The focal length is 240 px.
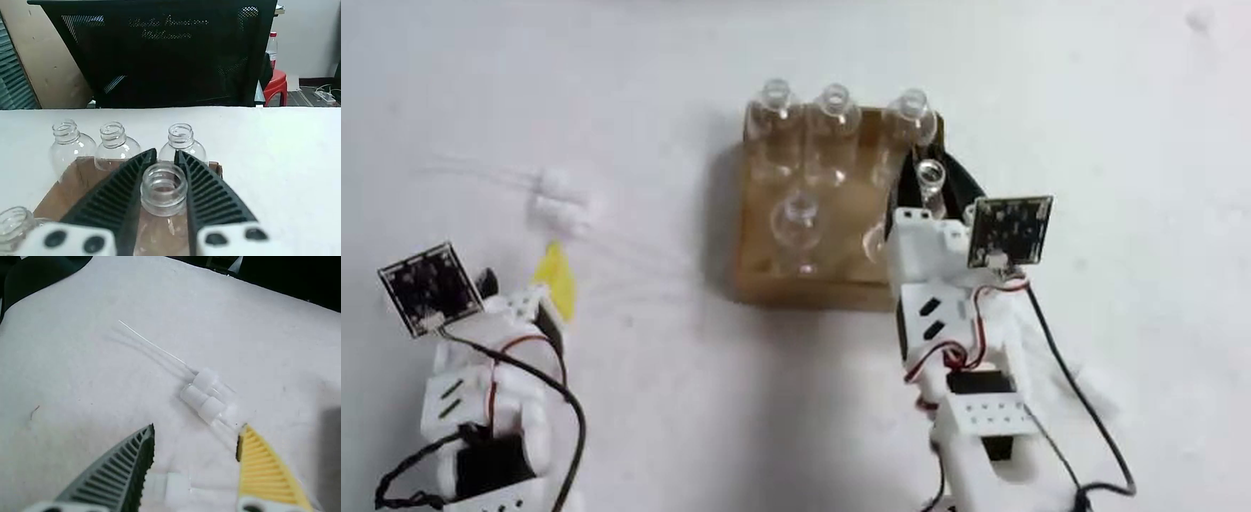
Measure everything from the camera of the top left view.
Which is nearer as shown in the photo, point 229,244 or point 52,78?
point 229,244

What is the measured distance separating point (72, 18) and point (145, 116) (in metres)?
0.249

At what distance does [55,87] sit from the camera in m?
1.071

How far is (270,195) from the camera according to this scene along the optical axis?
0.281m

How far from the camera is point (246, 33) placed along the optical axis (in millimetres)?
448

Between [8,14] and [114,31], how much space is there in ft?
1.931

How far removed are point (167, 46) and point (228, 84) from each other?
0.535 ft

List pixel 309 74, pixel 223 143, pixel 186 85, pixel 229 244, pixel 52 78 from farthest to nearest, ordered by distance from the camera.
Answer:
pixel 309 74, pixel 52 78, pixel 186 85, pixel 223 143, pixel 229 244

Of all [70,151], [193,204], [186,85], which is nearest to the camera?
[193,204]

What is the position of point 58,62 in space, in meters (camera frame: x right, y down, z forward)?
(-0.527, -0.296, 1.090)

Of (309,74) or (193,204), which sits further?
(309,74)

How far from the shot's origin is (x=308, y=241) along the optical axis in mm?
232

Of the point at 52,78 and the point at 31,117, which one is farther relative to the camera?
the point at 52,78

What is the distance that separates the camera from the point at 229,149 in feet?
1.162

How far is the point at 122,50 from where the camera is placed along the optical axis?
509 millimetres

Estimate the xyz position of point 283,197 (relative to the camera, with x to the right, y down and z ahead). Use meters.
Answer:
(0.125, 0.080, 0.278)

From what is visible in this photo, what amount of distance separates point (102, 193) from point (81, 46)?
506 mm

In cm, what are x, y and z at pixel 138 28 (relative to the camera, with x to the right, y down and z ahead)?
(-7.0, -19.3, 46.8)

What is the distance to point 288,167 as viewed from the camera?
31.8 centimetres

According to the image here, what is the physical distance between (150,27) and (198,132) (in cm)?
22.9

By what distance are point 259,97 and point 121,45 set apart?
356 millimetres

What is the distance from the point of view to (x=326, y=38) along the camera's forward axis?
5.626 feet

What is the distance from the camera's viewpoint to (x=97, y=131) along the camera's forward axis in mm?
411
